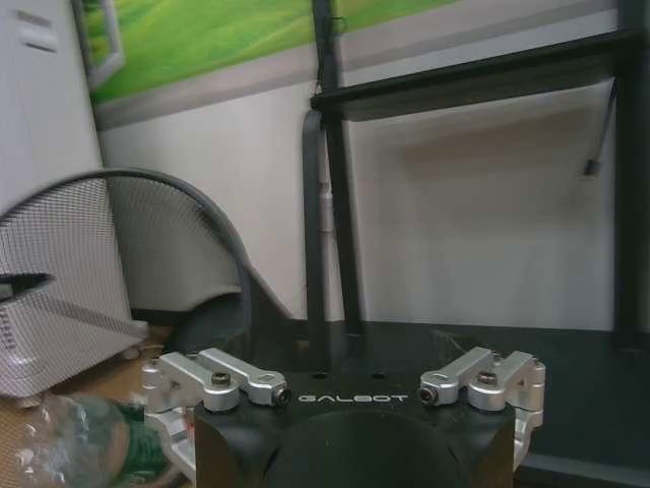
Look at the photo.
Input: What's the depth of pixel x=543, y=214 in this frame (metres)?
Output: 0.821
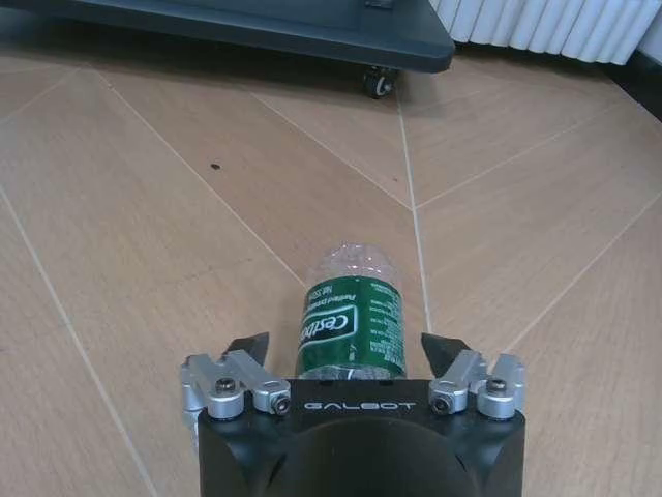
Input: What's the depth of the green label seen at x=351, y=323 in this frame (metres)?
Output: 0.209
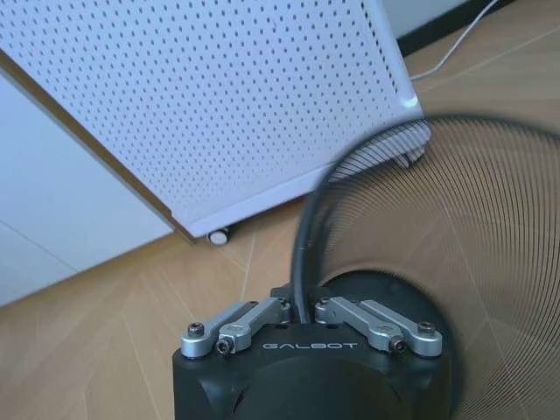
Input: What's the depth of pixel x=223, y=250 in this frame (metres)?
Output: 0.803
